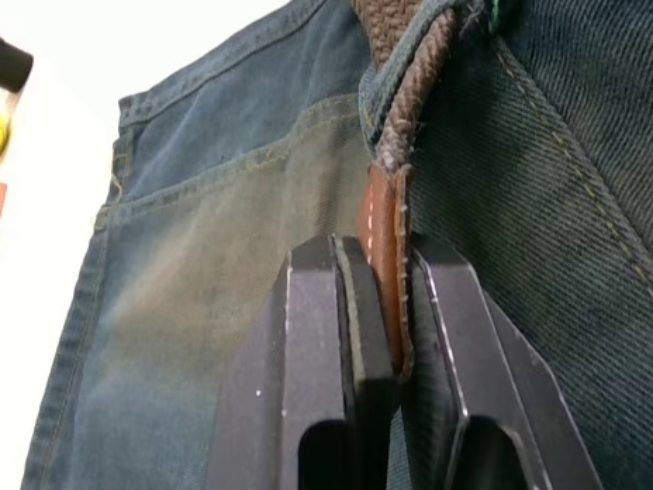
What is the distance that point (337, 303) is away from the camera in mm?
69

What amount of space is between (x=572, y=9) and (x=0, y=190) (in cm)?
56.1

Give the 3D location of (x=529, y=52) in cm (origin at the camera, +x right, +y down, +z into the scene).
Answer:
(4.0, -3.7, 10.6)

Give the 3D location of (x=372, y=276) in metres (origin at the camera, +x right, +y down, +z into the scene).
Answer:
(0.006, 0.004, 0.074)

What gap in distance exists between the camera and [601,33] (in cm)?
9.8

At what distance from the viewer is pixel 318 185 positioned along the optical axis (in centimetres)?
20.5

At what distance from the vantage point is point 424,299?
0.234 feet

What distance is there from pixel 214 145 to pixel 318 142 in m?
0.08

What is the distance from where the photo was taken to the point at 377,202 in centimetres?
8.0

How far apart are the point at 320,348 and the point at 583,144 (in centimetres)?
6.7

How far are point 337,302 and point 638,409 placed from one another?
5.4 centimetres

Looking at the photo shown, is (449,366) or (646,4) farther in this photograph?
(646,4)

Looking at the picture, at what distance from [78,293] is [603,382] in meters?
0.30

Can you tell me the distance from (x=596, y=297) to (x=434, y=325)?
0.04 metres

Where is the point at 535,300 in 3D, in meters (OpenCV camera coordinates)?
(0.038, 0.010, 0.101)

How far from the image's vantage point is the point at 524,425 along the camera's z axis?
0.06 meters

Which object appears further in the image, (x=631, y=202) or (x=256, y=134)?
(x=256, y=134)

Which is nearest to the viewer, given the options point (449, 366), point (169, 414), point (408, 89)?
point (449, 366)

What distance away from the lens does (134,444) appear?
238mm

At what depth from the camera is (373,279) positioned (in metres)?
0.07

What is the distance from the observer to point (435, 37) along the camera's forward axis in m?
0.09

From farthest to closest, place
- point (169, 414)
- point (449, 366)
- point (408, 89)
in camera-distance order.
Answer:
point (169, 414)
point (408, 89)
point (449, 366)

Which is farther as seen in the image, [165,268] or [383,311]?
[165,268]
